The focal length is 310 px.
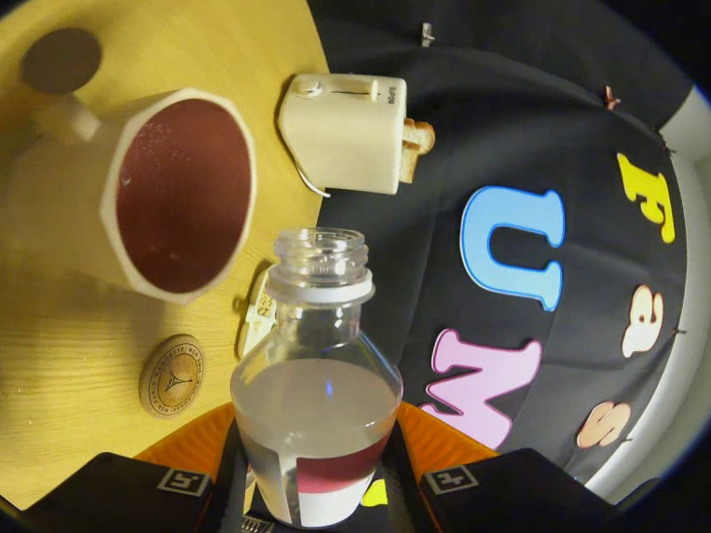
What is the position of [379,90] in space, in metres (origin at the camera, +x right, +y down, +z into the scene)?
(0.037, -0.246, 0.316)

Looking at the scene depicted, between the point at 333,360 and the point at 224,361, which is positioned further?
the point at 224,361

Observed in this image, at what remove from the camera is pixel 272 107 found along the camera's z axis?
35.9 cm

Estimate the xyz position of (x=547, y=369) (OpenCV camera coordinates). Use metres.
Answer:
(0.492, 0.286, 0.616)

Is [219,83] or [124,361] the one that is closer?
[124,361]

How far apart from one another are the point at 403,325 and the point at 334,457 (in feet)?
1.957

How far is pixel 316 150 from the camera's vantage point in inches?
15.02

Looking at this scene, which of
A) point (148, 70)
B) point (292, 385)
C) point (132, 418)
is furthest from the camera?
point (132, 418)

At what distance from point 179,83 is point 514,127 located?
830 mm

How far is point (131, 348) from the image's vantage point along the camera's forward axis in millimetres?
176

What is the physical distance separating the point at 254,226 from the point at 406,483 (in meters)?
0.357

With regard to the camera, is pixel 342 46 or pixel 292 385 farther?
pixel 342 46

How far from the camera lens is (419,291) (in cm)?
66.7

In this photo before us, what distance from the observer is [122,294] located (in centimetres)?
17.0

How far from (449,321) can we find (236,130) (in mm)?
638

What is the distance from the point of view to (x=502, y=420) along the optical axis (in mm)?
610

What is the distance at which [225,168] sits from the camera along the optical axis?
0.120 m

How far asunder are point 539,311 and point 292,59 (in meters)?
0.782

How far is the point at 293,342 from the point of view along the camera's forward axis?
9.4cm

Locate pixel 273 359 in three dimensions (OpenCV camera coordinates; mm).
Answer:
(-26, 35, 93)

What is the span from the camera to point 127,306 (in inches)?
6.85

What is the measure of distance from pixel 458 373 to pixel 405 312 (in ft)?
0.681

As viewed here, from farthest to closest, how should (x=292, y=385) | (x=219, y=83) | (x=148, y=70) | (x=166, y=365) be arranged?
(x=219, y=83) → (x=166, y=365) → (x=148, y=70) → (x=292, y=385)
